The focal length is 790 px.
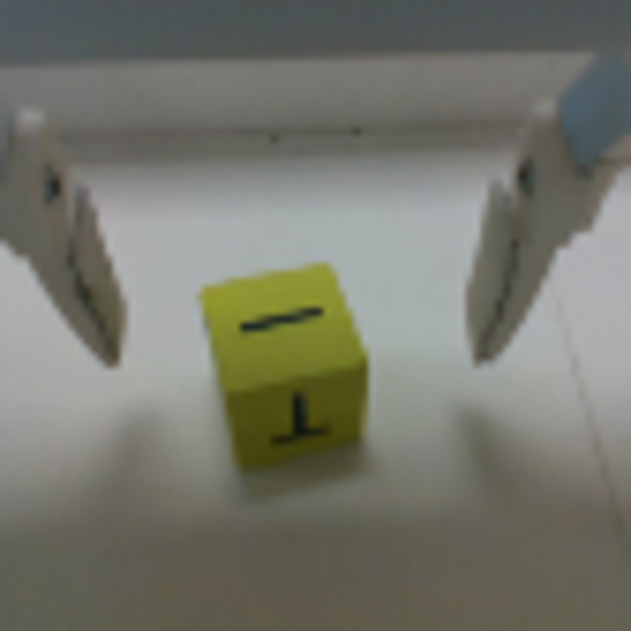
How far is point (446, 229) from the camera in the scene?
0.260m

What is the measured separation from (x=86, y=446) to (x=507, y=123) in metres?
0.186

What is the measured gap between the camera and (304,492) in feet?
0.669

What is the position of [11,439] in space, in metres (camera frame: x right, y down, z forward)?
(-0.084, 0.033, 0.214)

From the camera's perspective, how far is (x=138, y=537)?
0.646ft

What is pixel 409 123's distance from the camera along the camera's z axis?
0.291 m

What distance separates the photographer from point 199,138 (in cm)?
29.0

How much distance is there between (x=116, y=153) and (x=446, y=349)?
0.140 m

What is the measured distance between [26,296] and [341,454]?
0.111m

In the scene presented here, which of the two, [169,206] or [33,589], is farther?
[169,206]

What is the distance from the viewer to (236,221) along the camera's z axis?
263mm

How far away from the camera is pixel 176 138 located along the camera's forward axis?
0.289m

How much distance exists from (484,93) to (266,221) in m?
0.094

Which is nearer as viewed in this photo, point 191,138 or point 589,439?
point 589,439

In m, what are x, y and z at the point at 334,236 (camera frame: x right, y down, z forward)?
(0.004, -0.027, 0.260)

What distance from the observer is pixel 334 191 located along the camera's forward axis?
10.74 inches

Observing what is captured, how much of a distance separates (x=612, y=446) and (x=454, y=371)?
0.150ft

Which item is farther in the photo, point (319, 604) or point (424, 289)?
point (424, 289)

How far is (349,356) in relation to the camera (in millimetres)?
176

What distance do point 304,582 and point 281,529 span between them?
0.014m

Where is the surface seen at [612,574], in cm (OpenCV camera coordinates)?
(6.8, 6.1, 18.9)
